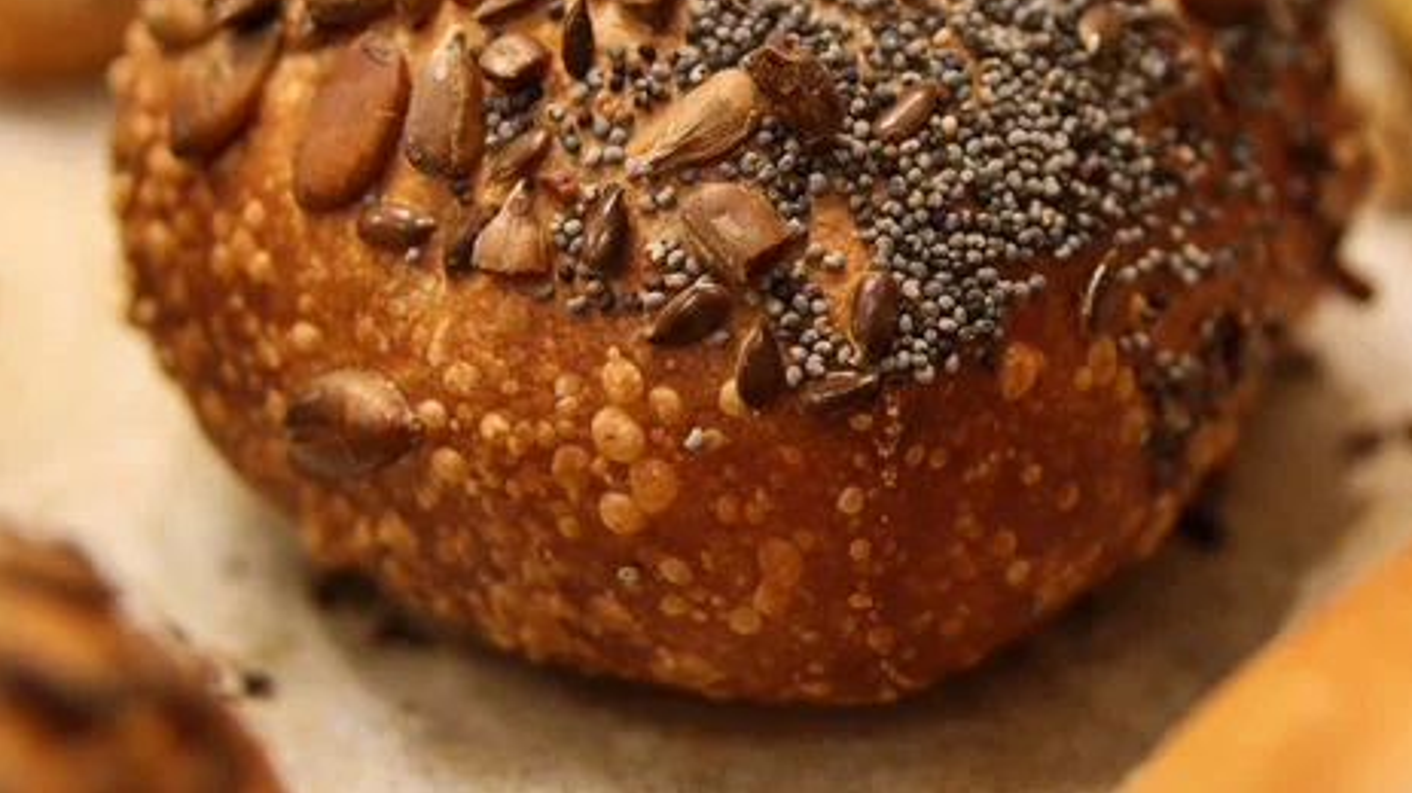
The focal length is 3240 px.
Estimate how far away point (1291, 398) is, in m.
0.247
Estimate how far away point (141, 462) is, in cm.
24.6
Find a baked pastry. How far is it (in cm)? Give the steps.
Pixel: (727, 166)
Edge pixels: (114, 166), (1358, 166)
Apparent size = 1358 − 114 = 1244 px
True size ≈ 8.3 cm
Distance from the camera = focal length × true size / apparent size = 3240 × 8.3 / 1244 = 21.6 cm
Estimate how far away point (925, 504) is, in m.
0.209
